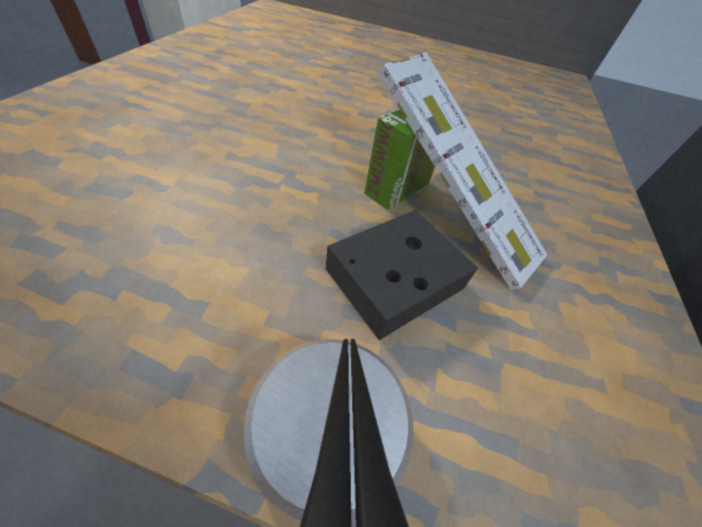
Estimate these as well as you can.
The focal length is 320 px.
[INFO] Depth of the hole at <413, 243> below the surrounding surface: 0.3 in
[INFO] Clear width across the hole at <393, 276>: 0.4 in
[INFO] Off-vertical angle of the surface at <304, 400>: 90°
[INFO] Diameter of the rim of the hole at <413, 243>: 0.5 in
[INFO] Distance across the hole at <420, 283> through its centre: 0.4 in
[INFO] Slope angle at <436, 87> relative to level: 31°
